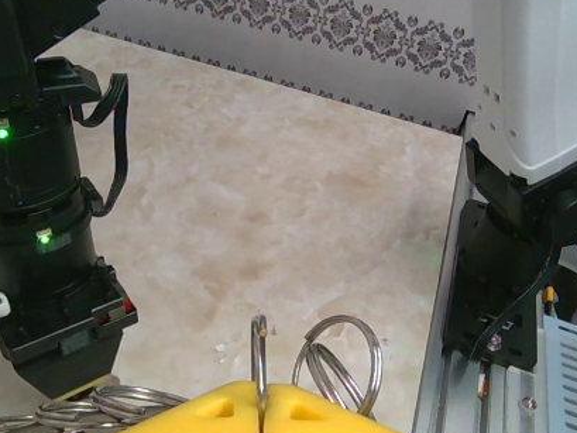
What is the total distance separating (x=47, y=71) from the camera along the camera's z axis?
0.723ft

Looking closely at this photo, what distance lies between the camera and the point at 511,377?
1.397 ft

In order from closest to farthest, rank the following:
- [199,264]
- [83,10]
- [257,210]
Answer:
1. [83,10]
2. [199,264]
3. [257,210]

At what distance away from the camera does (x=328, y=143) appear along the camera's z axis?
64.3cm

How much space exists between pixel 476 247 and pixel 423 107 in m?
0.340

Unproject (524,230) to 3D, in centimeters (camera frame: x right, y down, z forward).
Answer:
(17.5, 1.0, 42.1)

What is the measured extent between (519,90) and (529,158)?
0.056m

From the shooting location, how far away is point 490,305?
0.461m

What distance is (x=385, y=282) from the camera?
48.4cm

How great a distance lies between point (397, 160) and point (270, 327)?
0.292 meters

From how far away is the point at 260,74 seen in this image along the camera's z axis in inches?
32.21

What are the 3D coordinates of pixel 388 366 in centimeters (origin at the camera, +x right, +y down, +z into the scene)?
(7.4, 11.1, 41.8)

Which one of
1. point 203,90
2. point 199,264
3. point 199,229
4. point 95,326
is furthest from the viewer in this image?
point 203,90

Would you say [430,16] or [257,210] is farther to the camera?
[430,16]

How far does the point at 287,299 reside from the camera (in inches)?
17.78

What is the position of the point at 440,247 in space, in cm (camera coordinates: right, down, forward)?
(14.3, 2.9, 53.1)

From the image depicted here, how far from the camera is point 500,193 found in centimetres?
42.2

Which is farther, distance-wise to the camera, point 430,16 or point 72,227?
point 430,16

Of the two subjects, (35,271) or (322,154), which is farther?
(322,154)

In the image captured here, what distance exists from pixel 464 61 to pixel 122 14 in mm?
508

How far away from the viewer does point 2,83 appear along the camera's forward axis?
194 millimetres

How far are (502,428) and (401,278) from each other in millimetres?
144

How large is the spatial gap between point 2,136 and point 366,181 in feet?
1.410
